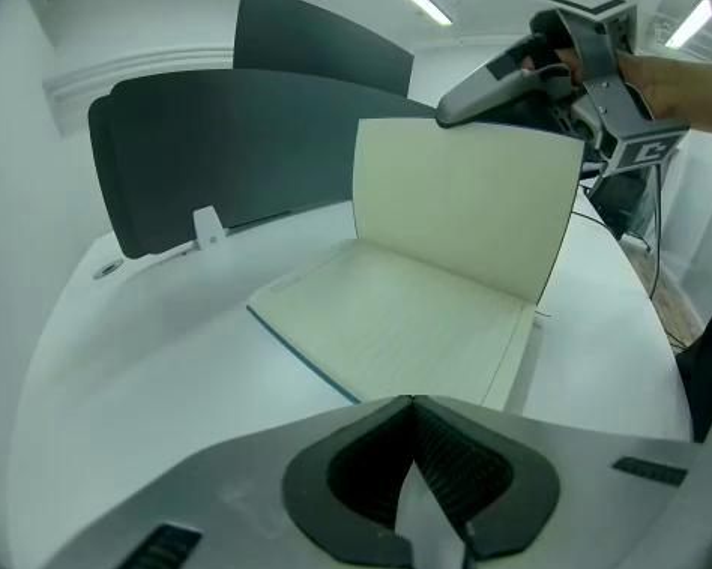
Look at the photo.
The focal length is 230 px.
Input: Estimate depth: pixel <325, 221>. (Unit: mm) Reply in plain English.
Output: From the viewpoint of this photo, pixel <325, 221> is 404 millimetres away.
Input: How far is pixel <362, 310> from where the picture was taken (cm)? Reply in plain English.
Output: Looking through the camera, pixel <362, 310> is about 19 centimetres away.
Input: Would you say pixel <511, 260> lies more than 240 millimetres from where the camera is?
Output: nope
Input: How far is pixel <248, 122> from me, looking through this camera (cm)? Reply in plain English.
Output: Along the camera's viewing axis, pixel <248, 122> is 31 centimetres out.
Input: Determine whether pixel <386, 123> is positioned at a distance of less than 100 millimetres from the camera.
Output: nope
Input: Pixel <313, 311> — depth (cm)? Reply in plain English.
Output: Along the camera's viewing axis, pixel <313, 311> is 19 centimetres out.
